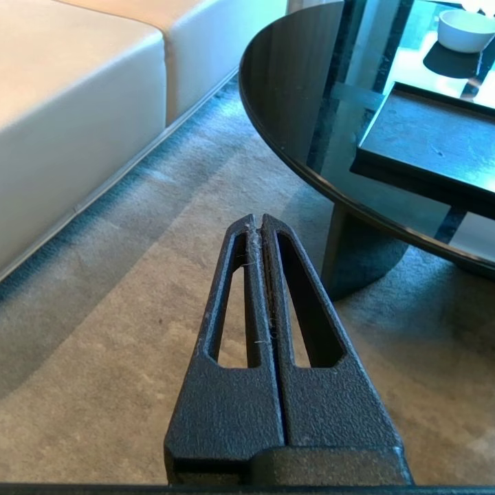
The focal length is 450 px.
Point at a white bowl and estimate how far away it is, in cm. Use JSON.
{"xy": [465, 29], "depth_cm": 97.6}
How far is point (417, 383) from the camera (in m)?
0.905
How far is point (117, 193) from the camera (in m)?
1.284
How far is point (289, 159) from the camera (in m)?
0.666
